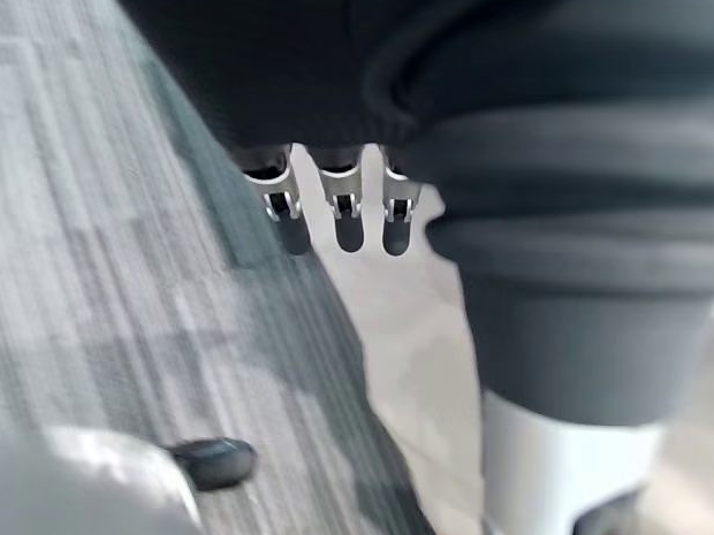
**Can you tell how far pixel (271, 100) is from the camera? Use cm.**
About 7.3 centimetres from the camera.

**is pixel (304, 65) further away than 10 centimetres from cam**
Nope.

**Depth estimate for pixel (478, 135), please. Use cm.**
It's roughly 5.6 centimetres from the lens.

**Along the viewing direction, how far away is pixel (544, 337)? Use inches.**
I'd say 2.6 inches.

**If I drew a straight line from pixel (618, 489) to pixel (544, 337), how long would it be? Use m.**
~0.042 metres

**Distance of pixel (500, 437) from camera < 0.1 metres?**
Yep.

